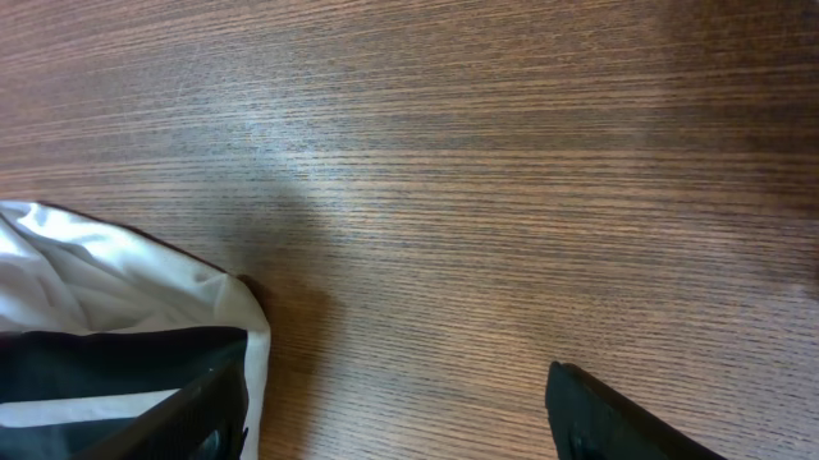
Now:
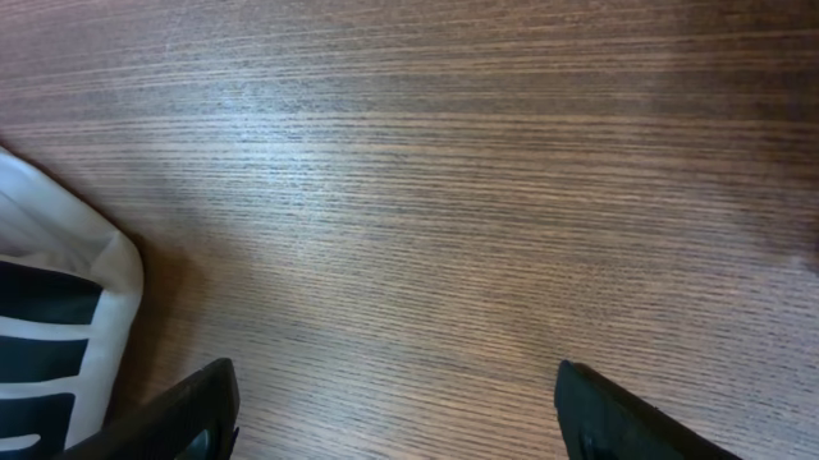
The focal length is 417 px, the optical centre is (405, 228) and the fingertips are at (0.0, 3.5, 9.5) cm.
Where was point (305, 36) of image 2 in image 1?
[309, 79]
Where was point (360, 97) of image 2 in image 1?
[363, 136]
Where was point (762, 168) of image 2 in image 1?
[757, 198]
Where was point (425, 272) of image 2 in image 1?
[431, 305]
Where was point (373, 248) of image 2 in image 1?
[379, 281]
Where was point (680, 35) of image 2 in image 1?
[669, 72]
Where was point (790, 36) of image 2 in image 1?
[776, 72]
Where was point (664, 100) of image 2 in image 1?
[658, 134]
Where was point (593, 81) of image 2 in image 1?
[587, 117]
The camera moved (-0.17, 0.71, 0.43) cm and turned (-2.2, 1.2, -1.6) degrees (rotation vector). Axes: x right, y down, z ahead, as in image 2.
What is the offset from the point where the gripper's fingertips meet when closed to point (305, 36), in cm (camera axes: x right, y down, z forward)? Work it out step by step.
Same point in image 1: (309, 79)
Lens distortion: small
Corrected for the turn = (309, 79) rotated by (2.2, -1.2, 1.6) degrees = (303, 57)
Shift in y = 57 − 36 = 21 px
Pixels from centre = 57 − 228 = -171 px
Depth = (focal length × move down − pixels from centre × move ahead) ÷ shift = (417 × 0.71 − (-171) × 0.43) ÷ 21 = (296.07 − (-73.53)) ÷ 21 = 369.6 ÷ 21 = 17.6 cm
Right of the camera = (x − centre x) × depth ÷ focal length = (305 − 405) × 17.6 ÷ 417 = -4.2 cm
Down from the camera = (y − centre y) × depth ÷ focal length = (36 − 228) × 17.6 ÷ 417 = -8.1 cm
From the fingertips = (right, down, depth) − fingertips = (-4.2, -8.1, 17.6) − (0.0, 3.5, 9.5) = (-4.2, -11.6, 8.1) cm
Between the fingers? no
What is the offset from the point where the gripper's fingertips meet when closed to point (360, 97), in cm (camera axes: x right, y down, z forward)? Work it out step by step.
Same point in image 1: (363, 136)
Lens distortion: small
Corrected for the turn = (363, 136) rotated by (2.2, -1.2, 1.6) degrees = (357, 118)
Shift in y = 118 − 97 = 21 px
Pixels from centre = 118 − 228 = -110 px
Depth = (focal length × move down − pixels from centre × move ahead) ÷ shift = (417 × 0.71 − (-110) × 0.43) ÷ 21 = (296.07 − (-47.3)) ÷ 21 = 343.37 ÷ 21 = 16.4 cm
Right of the camera = (x − centre x) × depth ÷ focal length = (360 − 405) × 16.4 ÷ 417 = -1.8 cm
Down from the camera = (y − centre y) × depth ÷ focal length = (97 − 228) × 16.4 ÷ 417 = -5.2 cm
From the fingertips = (right, down, depth) − fingertips = (-1.8, -5.2, 16.4) − (0.0, 3.5, 9.5) = (-1.8, -8.7, 6.9) cm
Between the fingers? no
